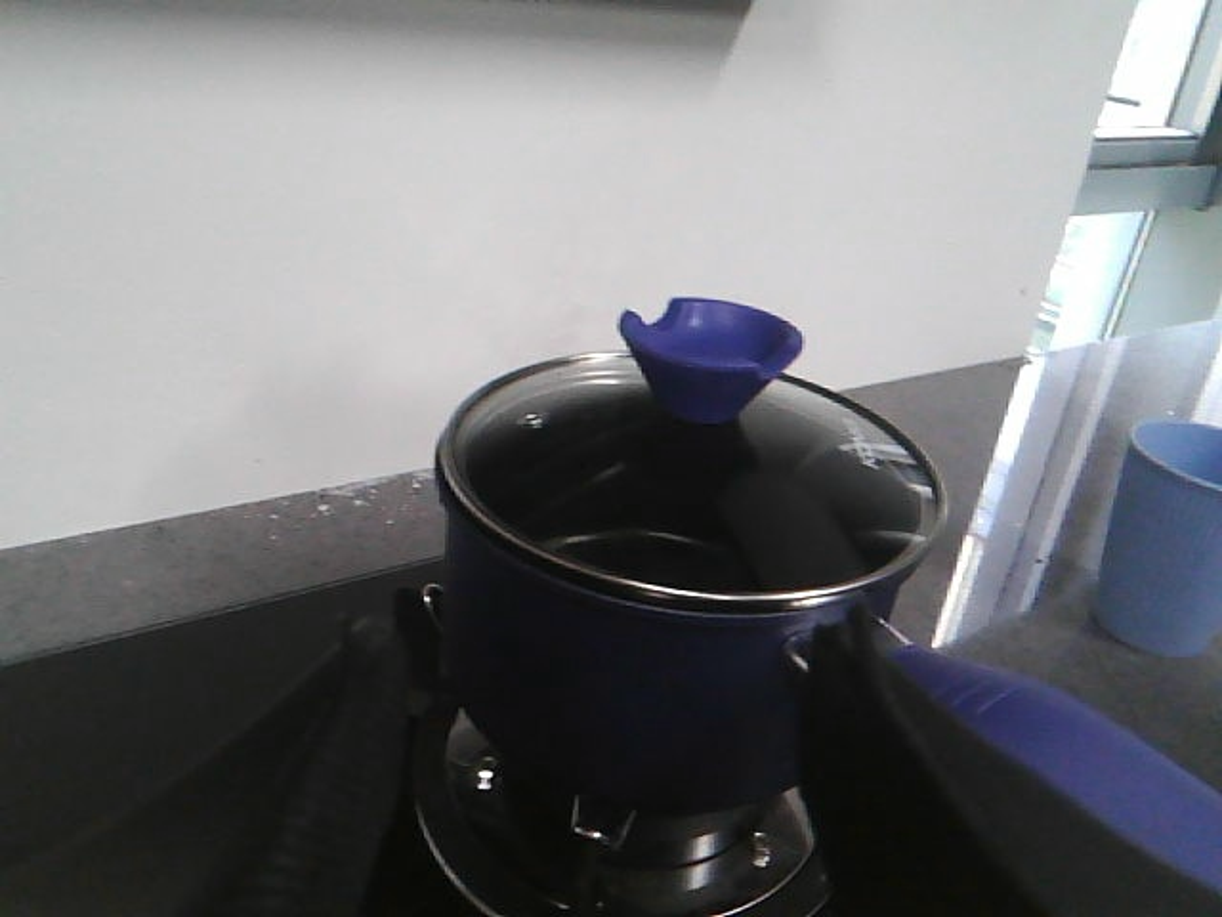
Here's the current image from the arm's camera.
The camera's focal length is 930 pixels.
1. Which of the pot at (728,514) or the dark blue lid knob would throw a shadow covering less area if both stood equally far from a single light?
A. the dark blue lid knob
B. the pot
A. the dark blue lid knob
2. Pushing it away from the image centre, which direction does the pale blue ribbed cup go: left or right?
A. left
B. right
B. right
3. Which direction of camera yaw, right or left, would take the pale blue ribbed cup farther from the middle of the image?
A. right
B. left
B. left
4. Suppose the gripper picks items starting from the bottom of the frame and working up. Which of the dark blue lid knob or the pale blue ribbed cup does it pick first?
A. the dark blue lid knob
B. the pale blue ribbed cup
B. the pale blue ribbed cup
5. Comparing the dark blue lid knob with the pot at (728,514), is it an error to call the dark blue lid knob the larger one?
A. yes
B. no
A. yes
6. If you ran a tape measure from the lens to each object, which of the pale blue ribbed cup or the dark blue lid knob would give the larger reading?
A. the dark blue lid knob
B. the pale blue ribbed cup
B. the pale blue ribbed cup
